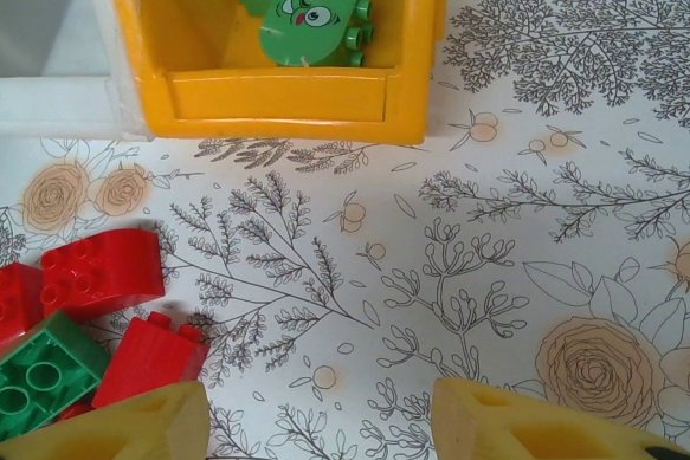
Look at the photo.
To come at the red lego at (107, 272) from its side facing away from the gripper, should you approach it from its left or right, in the camera's view?
(1) left (2) right
1
If the green lego at (317, 12) were exchanged with the red lego at (107, 272), would the green lego at (317, 12) have to travel rightward in the camera's view?
(1) yes (2) no
2
Trimming the image from the top edge downward, which of the red lego at (107, 272) or the green lego at (317, 12) stays visible longer?
(1) the red lego (2) the green lego
1
